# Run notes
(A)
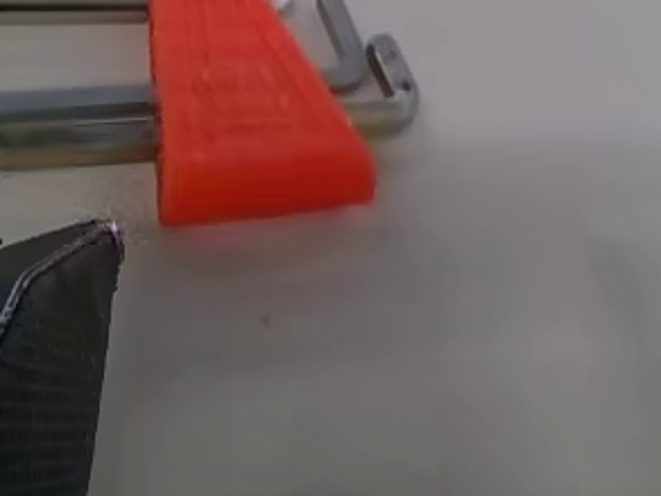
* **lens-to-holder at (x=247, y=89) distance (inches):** 4.8
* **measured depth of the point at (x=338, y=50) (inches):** 5.9
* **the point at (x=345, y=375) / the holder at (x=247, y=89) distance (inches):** 1.6
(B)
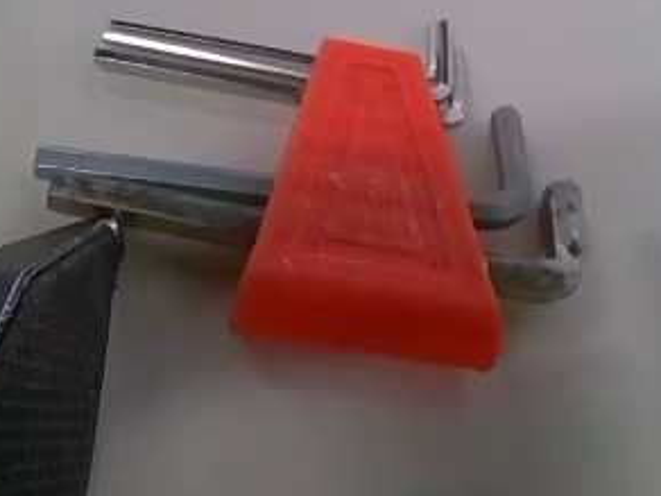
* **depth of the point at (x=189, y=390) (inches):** 4.1
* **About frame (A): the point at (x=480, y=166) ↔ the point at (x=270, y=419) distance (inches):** 2.2
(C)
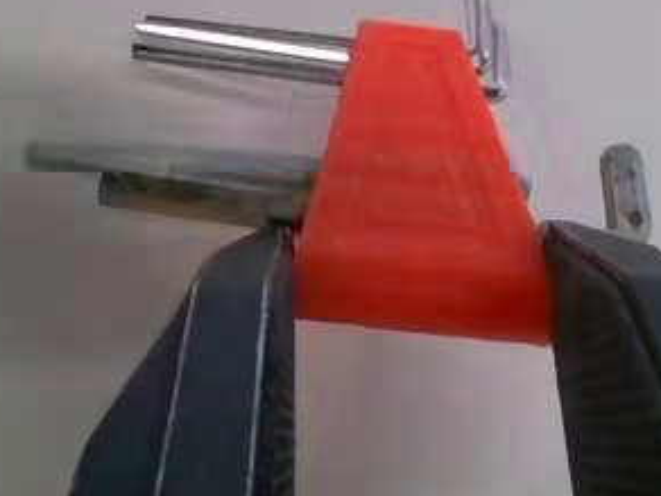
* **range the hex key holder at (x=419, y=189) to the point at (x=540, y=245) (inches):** 0.6
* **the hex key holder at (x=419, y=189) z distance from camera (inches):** 4.0
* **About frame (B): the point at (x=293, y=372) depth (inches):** 4.3
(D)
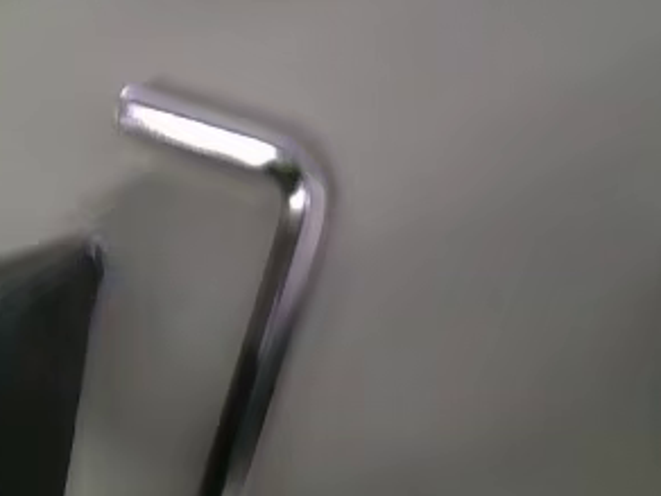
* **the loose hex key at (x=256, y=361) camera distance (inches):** 4.3
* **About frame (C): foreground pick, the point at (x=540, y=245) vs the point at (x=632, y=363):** point at (x=632, y=363)
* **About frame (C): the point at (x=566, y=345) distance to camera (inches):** 3.4
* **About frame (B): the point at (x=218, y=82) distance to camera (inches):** 5.2
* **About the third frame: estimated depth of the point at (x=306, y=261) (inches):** 3.7
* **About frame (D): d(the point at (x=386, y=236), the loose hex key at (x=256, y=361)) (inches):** 0.9
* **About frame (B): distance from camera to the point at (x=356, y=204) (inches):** 4.1
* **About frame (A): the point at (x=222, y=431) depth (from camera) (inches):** 4.4
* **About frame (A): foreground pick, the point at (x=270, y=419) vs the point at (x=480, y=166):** point at (x=270, y=419)
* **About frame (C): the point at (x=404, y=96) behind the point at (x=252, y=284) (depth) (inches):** 1.5
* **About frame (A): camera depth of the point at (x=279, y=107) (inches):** 4.8
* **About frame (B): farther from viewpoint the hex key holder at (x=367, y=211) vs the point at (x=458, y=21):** point at (x=458, y=21)
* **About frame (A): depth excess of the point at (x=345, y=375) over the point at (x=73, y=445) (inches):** 1.6
